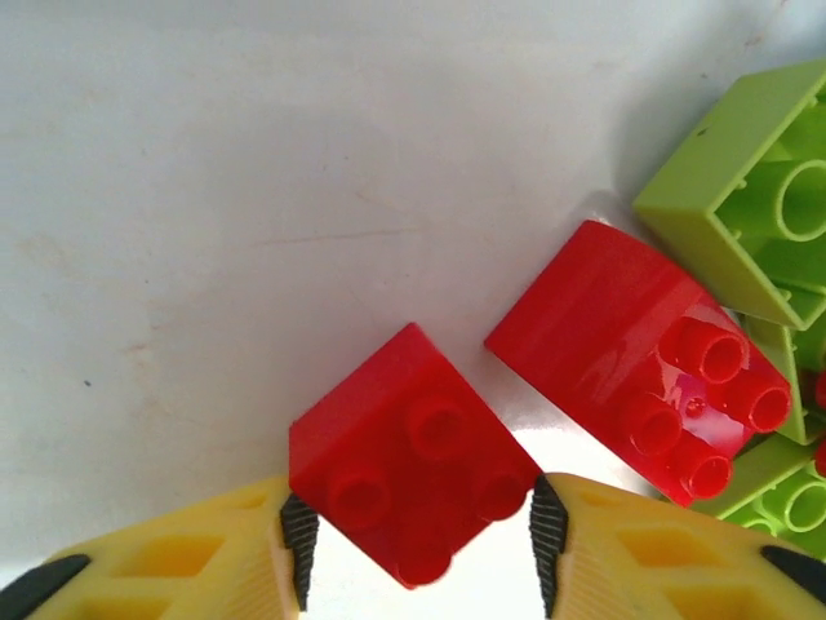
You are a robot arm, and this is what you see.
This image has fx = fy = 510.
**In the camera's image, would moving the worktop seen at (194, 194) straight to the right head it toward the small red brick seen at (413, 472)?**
Yes.

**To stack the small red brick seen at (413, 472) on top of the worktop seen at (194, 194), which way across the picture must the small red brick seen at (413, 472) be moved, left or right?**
Left.

